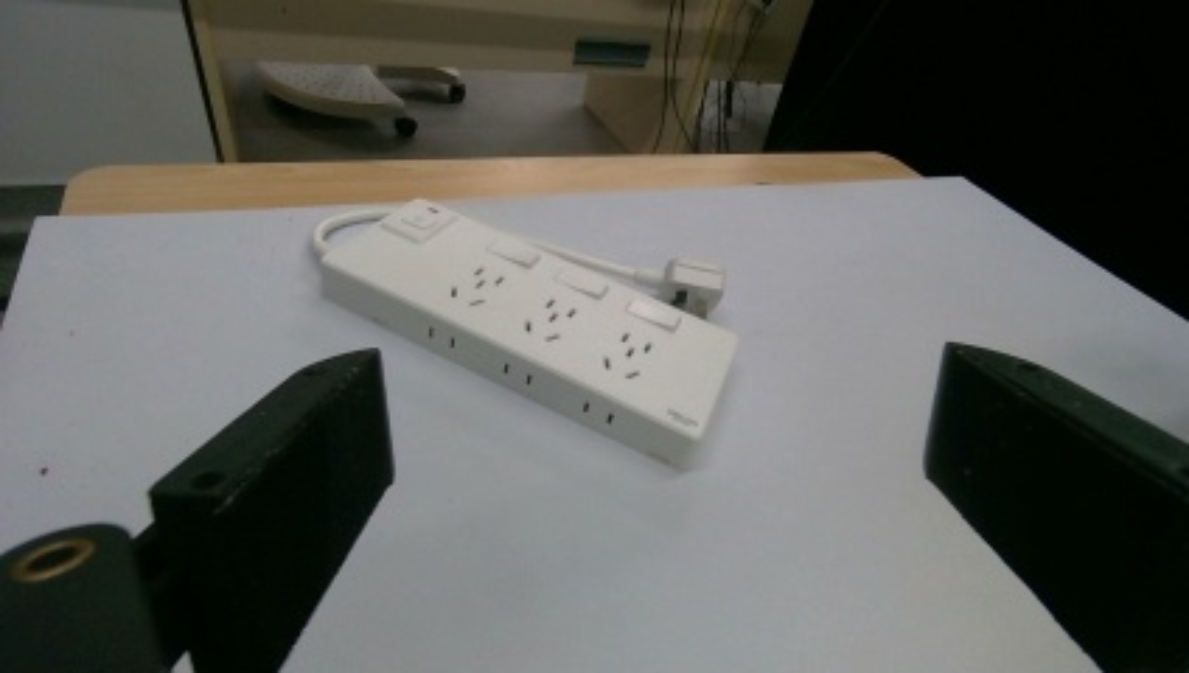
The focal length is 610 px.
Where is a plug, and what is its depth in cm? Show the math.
Pixel: (696, 279)
Edge pixels: (663, 279), (722, 294)
Size in pixels = √((722 − 663)² + (294 − 279)²) = 61 px
Real size ≈ 3.7 cm
Depth = focal length × real size ÷ size in pixels = 610 × 3.7 ÷ 61 = 37.0 cm
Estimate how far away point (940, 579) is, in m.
0.276
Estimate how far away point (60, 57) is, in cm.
109.0
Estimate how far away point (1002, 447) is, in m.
0.081
